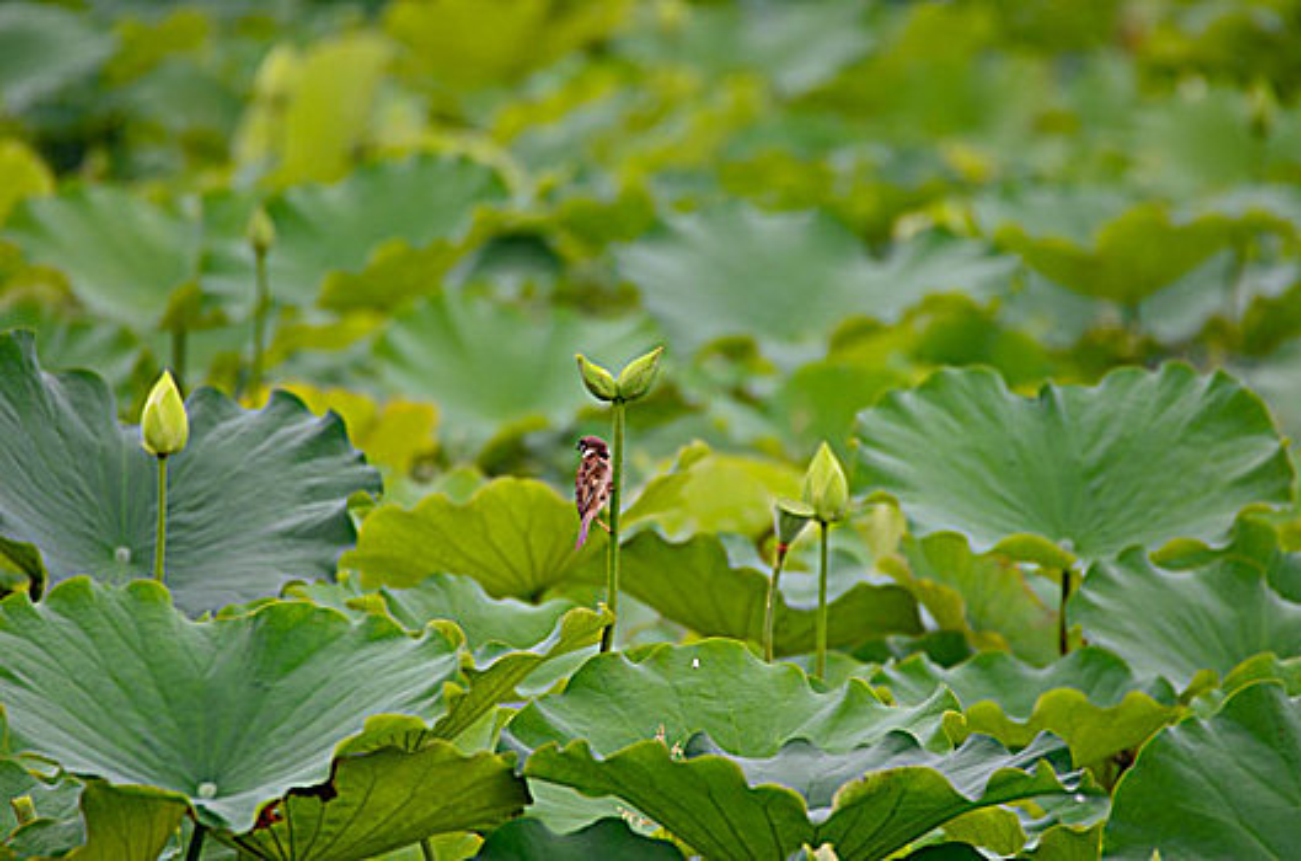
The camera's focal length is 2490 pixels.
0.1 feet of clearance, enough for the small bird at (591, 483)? No
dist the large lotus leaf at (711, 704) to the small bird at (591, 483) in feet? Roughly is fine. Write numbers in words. One foot
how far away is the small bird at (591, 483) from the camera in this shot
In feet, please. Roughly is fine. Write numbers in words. Nine feet
